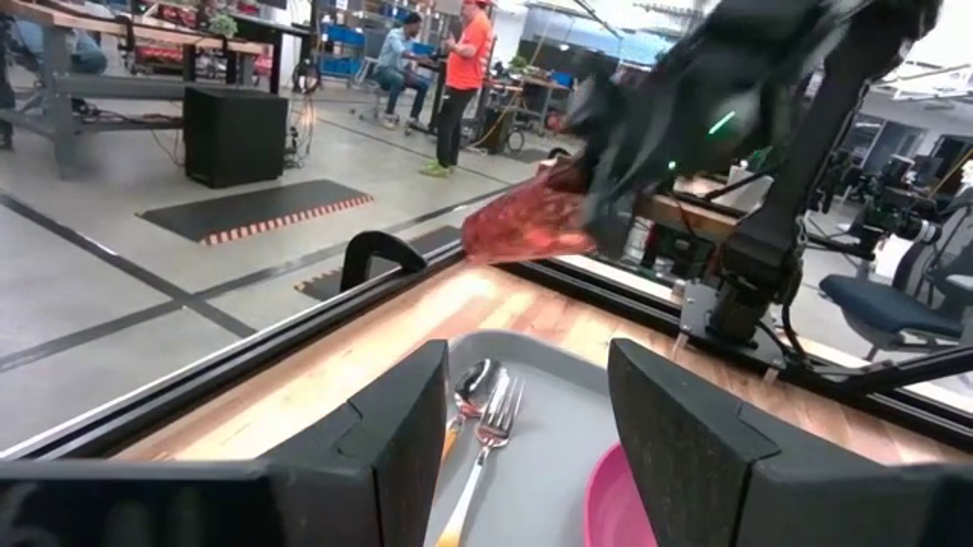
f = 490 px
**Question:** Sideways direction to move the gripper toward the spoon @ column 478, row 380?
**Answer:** left

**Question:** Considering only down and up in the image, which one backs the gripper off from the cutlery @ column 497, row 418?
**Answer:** up

